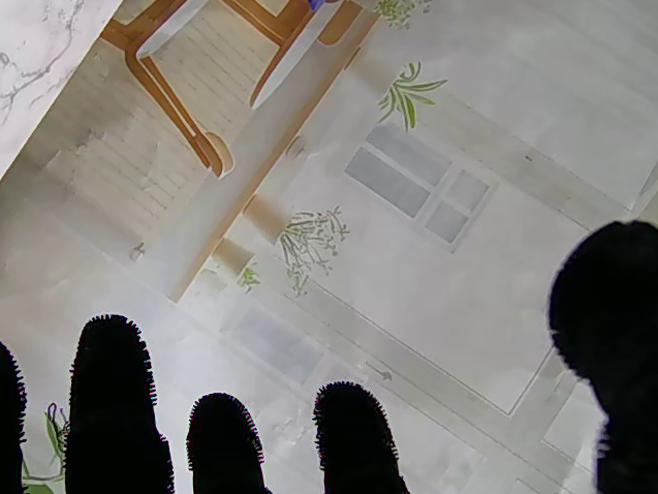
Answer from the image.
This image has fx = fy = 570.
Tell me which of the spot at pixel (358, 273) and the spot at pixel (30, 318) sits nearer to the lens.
the spot at pixel (30, 318)
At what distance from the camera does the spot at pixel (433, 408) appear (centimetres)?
61.9 cm
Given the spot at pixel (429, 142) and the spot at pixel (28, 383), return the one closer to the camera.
the spot at pixel (28, 383)
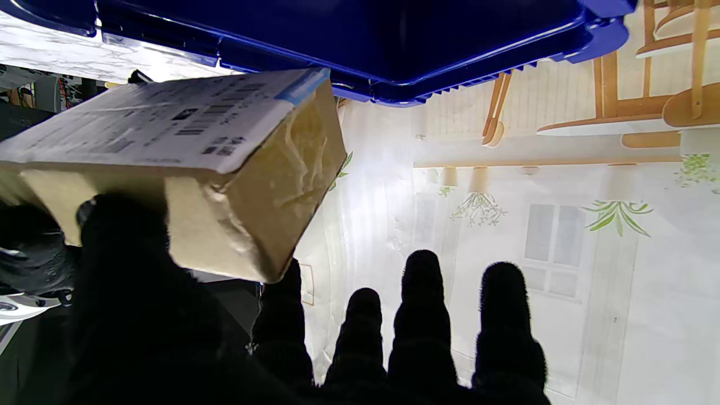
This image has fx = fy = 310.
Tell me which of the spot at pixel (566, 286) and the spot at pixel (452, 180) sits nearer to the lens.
the spot at pixel (566, 286)
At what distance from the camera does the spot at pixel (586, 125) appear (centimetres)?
48.5 cm
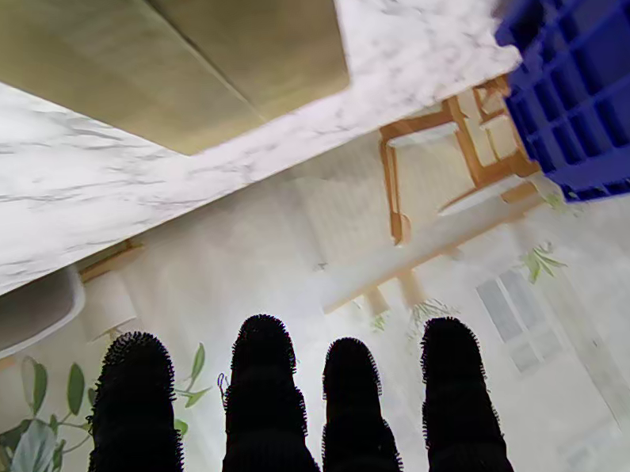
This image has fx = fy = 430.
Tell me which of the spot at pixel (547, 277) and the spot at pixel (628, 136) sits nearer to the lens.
the spot at pixel (628, 136)
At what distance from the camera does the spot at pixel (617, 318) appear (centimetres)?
62.7 cm
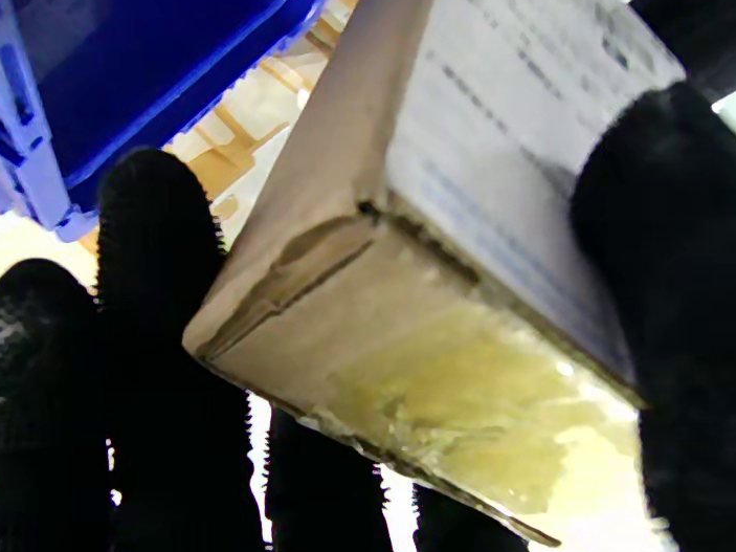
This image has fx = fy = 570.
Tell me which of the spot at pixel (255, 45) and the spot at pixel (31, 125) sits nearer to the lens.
the spot at pixel (31, 125)
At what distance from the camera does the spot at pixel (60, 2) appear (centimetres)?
26.3 cm
